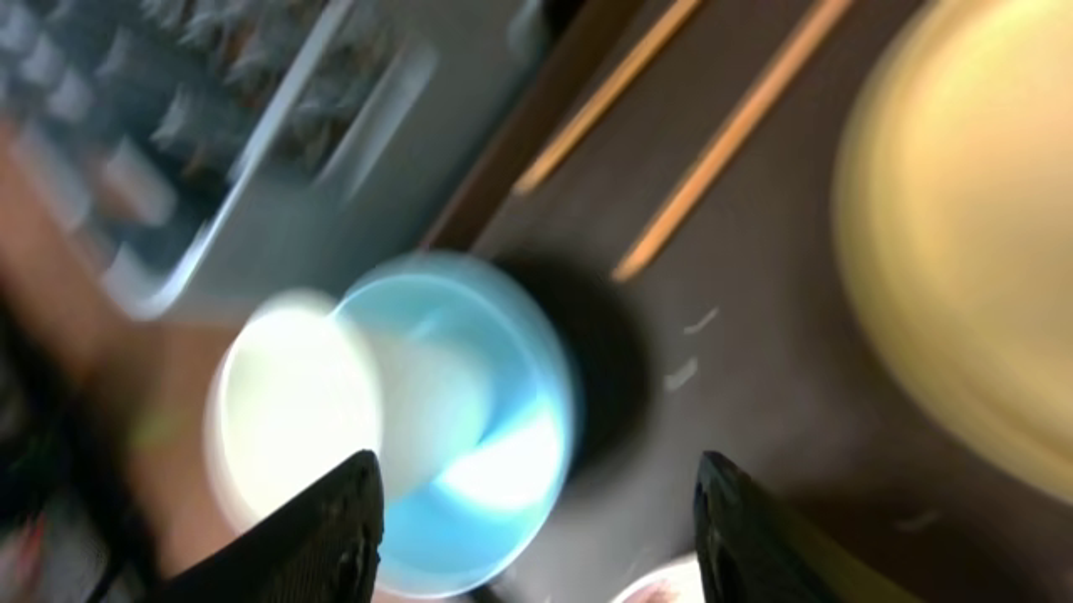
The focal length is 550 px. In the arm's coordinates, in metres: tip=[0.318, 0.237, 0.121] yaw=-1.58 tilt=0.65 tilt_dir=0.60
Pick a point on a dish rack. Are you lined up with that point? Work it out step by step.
Dish rack: pixel (243, 206)
Spot straight below the gripper: (664, 417)
Gap right in the picture: about -0.122 m
Gap up in the picture: about 0.074 m
Picture right, in the arm's axes = (cos(yaw), sin(yaw)) = (cos(-1.58), sin(-1.58)) = (-0.009, -1.000)
Picture up, in the arm's axes = (-sin(yaw), cos(yaw)) = (1.000, -0.009)
Move = gap right * picture right + gap up * picture up = -0.122 * (-0.009, -1.000) + 0.074 * (1.000, -0.009) = (0.075, 0.121) m
New position = tip + move = (0.318, 0.237) + (0.075, 0.121) = (0.393, 0.358) m
Distance to move = sqrt(0.075^2 + 0.121^2) = 0.142 m
Lined up (within 0.02 m)? 0.142 >= 0.02, so no
